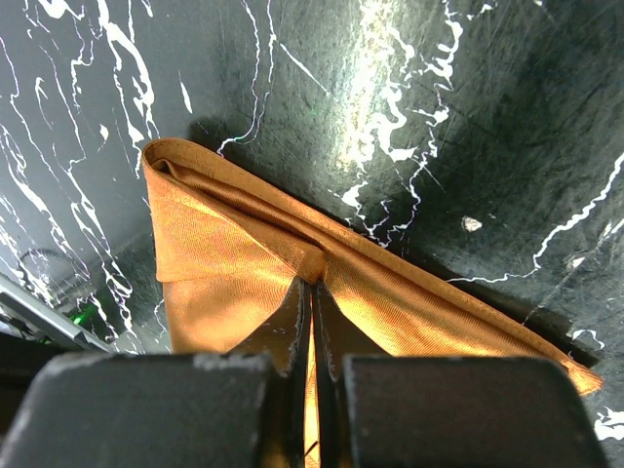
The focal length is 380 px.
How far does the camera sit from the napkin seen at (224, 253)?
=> 162 mm from the camera.
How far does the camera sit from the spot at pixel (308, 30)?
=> 98 mm from the camera.
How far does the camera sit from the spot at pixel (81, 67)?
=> 149 mm from the camera.
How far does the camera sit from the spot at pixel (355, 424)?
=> 30 mm from the camera.
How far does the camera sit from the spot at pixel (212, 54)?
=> 116 mm from the camera.
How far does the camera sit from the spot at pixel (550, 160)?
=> 88 mm from the camera.
